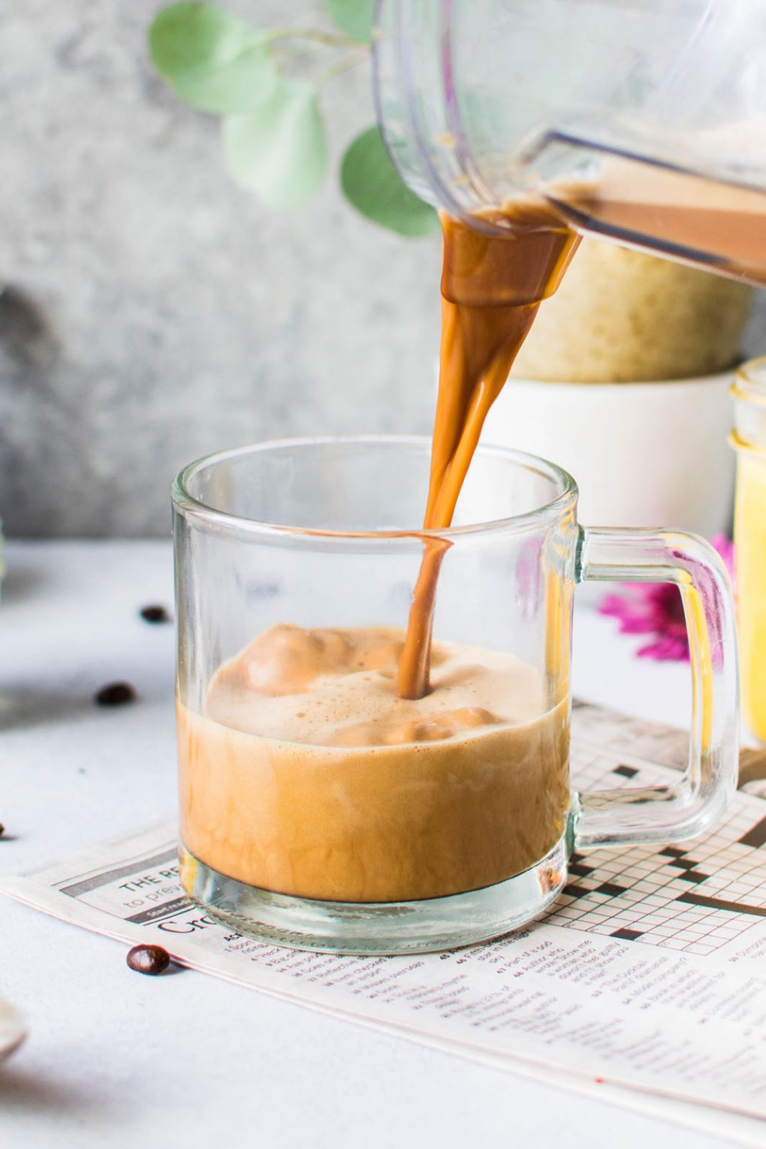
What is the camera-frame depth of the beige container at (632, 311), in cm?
85.6
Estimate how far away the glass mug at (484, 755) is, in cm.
66.4
